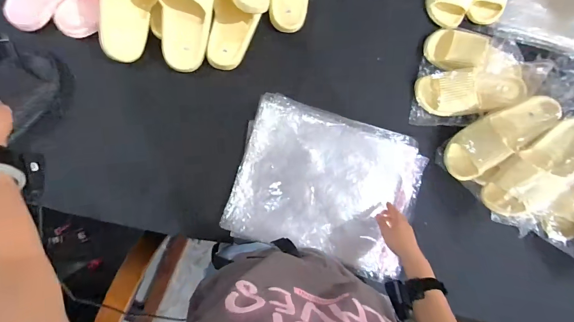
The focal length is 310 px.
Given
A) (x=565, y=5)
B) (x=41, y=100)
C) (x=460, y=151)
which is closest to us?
(x=41, y=100)

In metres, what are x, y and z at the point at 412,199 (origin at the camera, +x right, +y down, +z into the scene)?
(0.300, 0.092, 0.746)

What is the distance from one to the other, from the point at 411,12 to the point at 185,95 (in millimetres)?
589

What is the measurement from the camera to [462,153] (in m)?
0.731

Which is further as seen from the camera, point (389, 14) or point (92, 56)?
point (389, 14)

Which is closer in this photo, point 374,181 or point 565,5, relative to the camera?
point 374,181

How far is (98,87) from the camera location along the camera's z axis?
698 mm

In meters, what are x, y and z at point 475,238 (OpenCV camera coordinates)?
(0.475, 0.196, 0.783)

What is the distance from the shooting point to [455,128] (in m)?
0.732

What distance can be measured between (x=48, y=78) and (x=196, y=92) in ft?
0.989

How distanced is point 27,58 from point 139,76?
0.214 metres

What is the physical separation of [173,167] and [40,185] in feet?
1.024

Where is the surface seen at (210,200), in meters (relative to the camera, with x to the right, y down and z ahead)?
(-0.193, 0.098, 0.780)

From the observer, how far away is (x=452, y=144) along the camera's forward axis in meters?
0.742

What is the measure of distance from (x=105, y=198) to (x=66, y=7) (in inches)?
16.56

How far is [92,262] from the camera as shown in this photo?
100.7 cm

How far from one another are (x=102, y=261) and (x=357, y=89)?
38.03 inches

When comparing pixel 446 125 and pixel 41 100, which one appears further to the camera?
pixel 446 125

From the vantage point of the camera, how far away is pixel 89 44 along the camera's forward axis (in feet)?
2.264

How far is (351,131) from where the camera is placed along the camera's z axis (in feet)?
2.411

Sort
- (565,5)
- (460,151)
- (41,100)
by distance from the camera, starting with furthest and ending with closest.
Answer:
1. (565,5)
2. (460,151)
3. (41,100)

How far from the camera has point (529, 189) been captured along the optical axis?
25.48 inches

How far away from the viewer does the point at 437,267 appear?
0.909 metres
